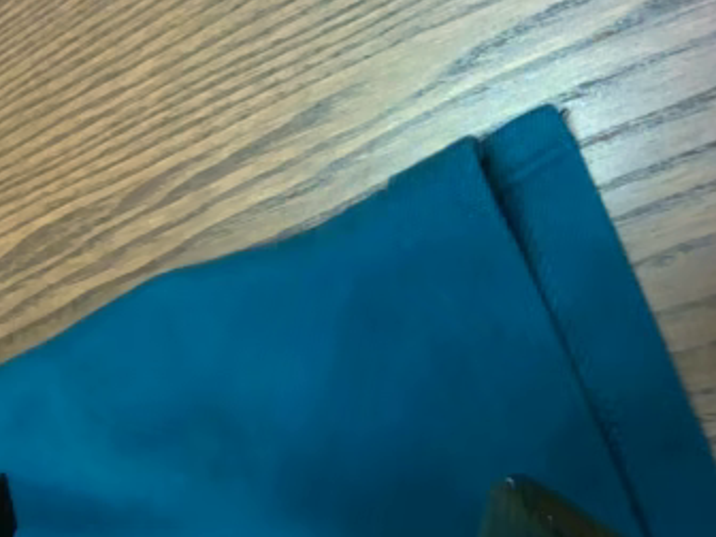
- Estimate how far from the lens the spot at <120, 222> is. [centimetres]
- 21.2 centimetres
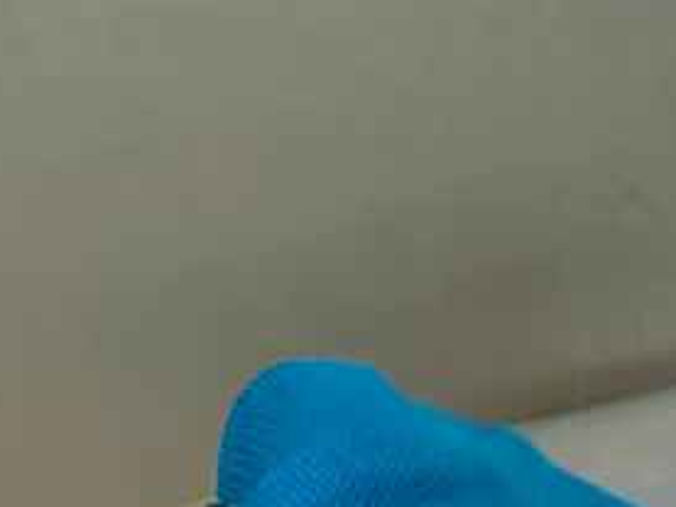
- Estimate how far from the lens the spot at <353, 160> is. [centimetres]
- 49.9 centimetres
